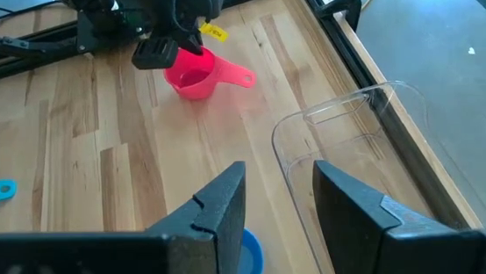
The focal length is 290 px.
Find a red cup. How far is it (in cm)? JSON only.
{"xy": [196, 73], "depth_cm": 46.4}
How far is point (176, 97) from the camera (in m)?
0.468
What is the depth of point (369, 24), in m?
1.649
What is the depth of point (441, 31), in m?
1.572
